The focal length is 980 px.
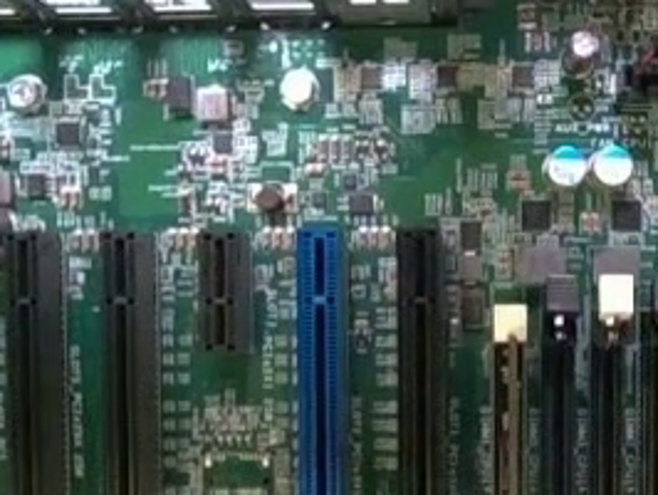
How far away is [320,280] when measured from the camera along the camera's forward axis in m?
0.20

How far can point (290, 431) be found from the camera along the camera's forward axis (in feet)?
0.69

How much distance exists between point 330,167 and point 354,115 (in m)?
0.01

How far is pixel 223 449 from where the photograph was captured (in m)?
0.21

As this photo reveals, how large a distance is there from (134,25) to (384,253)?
0.235ft

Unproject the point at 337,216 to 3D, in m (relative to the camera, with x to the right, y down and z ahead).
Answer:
(0.002, -0.006, 0.210)

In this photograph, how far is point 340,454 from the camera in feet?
0.65

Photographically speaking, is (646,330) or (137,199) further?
(137,199)

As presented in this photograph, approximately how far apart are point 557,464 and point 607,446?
0.01 metres

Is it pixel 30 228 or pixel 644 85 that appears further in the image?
pixel 30 228

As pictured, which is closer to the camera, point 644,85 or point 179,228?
point 644,85

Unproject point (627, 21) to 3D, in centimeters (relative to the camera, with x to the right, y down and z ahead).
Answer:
(6.2, -4.7, 20.2)

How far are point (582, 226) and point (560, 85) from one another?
0.098ft

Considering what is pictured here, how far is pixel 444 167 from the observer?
207 millimetres

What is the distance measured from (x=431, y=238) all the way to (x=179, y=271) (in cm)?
5.6

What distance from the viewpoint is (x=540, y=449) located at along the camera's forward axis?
19.9cm

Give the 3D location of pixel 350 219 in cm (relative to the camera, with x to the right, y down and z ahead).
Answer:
(0.5, -0.6, 20.9)

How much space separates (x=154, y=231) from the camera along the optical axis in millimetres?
216

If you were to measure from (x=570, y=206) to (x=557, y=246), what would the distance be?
0.01 m

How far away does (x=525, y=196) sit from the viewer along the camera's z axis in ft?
0.67

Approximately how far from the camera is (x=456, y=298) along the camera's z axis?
20.4 centimetres
